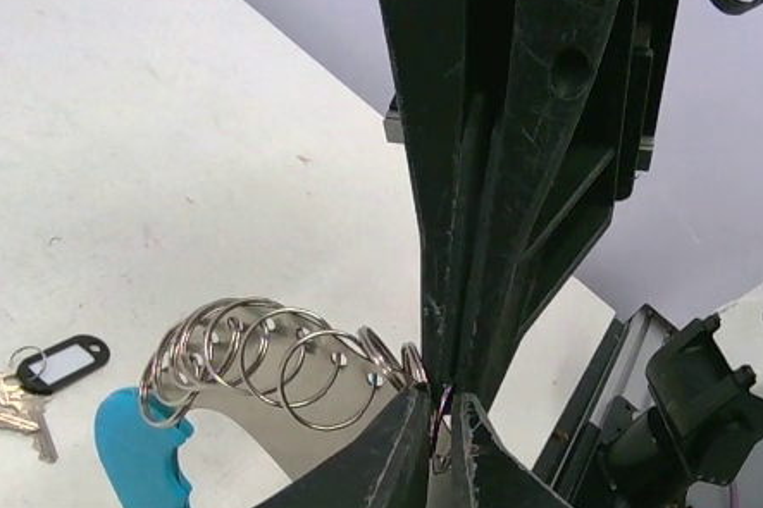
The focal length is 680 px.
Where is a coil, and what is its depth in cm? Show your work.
Pixel: (252, 348)
Endpoints: (282, 409), (285, 306)
Apparent size = √((285 − 282)² + (409 − 306)²) = 103 px
Real size ≈ 2.4 cm
Distance from the camera = focal length × real size ÷ apparent size = 680 × 2.4 ÷ 103 = 15.8 cm
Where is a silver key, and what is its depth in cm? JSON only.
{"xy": [11, 395], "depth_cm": 31.6}
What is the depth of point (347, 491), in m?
0.09
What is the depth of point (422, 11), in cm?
13.7
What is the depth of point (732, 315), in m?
0.44
